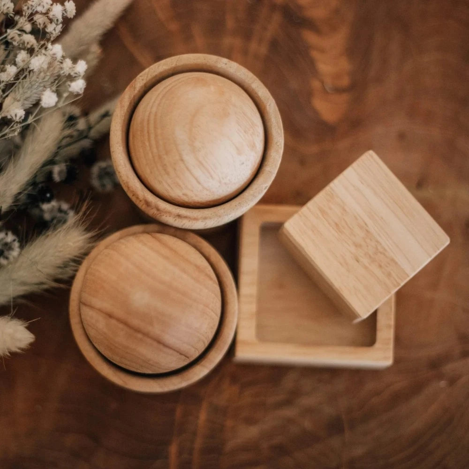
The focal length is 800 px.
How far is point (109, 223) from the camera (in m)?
0.33
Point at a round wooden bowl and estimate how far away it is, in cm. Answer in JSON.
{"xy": [196, 141], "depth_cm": 25.9}
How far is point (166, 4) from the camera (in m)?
0.34
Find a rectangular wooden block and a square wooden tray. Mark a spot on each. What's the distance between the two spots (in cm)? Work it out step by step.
Rectangular wooden block: pixel (362, 236), depth ≈ 29.5 cm
Square wooden tray: pixel (298, 307), depth ≈ 31.9 cm
Offset in the image plane ≈ 3.6 cm
Depth offset = 31.9 − 29.5 = 2.4 cm
Total distance = √(offset in the image plane² + depth offset²) = √(3.6² + 2.4²) = 4.3 cm
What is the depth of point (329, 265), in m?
0.29
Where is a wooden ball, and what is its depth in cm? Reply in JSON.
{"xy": [150, 303], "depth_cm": 26.6}
